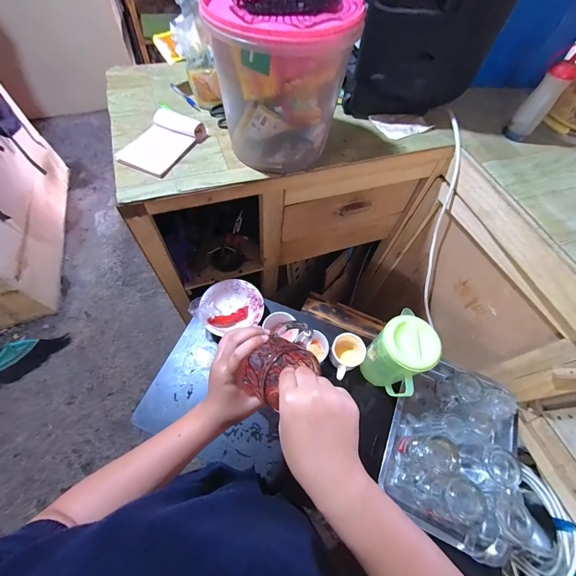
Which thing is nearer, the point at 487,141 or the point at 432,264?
the point at 487,141

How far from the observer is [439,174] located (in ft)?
2.486

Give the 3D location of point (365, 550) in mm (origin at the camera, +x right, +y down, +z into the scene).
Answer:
(63, 215, 233)

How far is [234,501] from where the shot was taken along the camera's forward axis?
34.7cm

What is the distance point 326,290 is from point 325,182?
0.445m

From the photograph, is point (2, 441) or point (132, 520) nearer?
point (132, 520)

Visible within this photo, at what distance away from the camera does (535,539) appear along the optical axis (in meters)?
0.846

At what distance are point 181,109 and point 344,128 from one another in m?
0.396

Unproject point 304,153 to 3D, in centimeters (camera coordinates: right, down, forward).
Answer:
(3.2, -26.9, 57.1)

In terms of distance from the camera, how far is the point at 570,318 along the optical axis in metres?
0.553

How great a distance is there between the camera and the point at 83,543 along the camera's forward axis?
0.229 meters

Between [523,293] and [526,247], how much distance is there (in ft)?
0.375

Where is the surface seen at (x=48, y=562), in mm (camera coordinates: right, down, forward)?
(-175, 201, 209)

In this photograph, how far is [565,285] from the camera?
21.44 inches

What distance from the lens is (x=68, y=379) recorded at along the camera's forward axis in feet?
4.151

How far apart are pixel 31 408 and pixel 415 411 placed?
1.496m

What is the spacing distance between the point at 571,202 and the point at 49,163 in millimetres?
2308

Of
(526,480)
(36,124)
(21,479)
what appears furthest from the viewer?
(36,124)

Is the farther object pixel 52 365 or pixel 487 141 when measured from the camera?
pixel 52 365

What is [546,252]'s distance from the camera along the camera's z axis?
0.559m

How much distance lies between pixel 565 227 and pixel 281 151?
1.909 ft

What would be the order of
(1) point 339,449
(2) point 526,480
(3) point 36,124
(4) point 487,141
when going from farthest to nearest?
(3) point 36,124, (2) point 526,480, (4) point 487,141, (1) point 339,449

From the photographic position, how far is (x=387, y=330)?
55.5 cm
